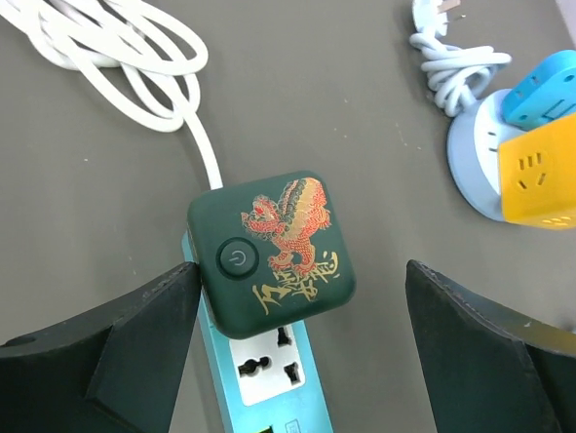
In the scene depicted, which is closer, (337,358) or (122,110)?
(122,110)

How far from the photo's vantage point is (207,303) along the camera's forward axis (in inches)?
5.63

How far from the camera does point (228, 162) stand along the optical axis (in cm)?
23.9

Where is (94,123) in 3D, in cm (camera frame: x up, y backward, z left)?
(5.3, -21.8, 11.0)

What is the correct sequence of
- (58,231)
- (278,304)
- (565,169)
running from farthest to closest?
(565,169), (58,231), (278,304)

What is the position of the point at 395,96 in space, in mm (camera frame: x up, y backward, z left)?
(94, -296, -84)

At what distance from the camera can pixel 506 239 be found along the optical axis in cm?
29.8

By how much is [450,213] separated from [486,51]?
0.118 meters

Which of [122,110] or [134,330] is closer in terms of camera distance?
[134,330]

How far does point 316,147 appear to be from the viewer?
0.261 m

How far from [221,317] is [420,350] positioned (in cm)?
7.0

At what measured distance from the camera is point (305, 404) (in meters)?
0.189

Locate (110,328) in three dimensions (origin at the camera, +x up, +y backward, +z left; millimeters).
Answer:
(-25, -84, 39)

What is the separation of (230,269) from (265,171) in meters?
0.119

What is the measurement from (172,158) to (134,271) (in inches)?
2.71

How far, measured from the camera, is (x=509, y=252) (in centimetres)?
29.6

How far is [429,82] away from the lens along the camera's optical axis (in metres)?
0.295

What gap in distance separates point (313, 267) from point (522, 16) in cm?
39.2

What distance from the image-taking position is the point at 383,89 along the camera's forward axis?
0.962ft

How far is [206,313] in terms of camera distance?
185 mm

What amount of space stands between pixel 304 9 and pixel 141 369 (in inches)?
10.87

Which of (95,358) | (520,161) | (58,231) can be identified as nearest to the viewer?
(95,358)

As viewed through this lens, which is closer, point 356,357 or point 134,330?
point 134,330
